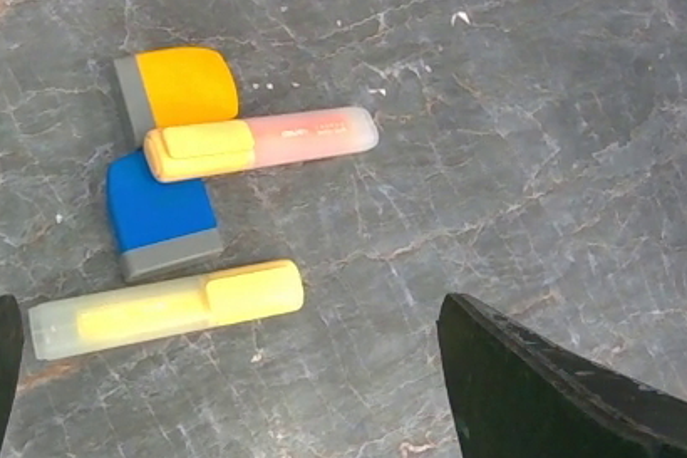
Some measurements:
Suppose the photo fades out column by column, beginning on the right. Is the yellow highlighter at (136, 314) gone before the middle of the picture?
no

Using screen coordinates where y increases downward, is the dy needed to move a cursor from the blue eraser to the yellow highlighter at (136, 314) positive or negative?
positive

